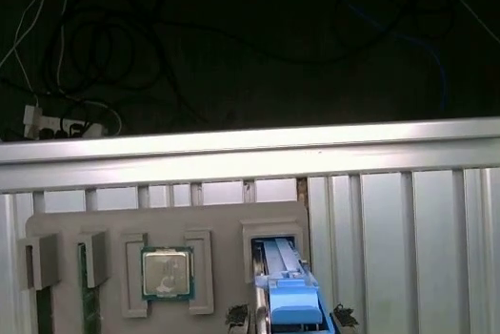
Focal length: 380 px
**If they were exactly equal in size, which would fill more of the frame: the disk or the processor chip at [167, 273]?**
the disk

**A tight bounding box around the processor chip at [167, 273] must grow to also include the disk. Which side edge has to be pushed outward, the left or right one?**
right

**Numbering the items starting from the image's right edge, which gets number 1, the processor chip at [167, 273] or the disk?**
the disk

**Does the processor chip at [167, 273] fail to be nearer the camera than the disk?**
yes

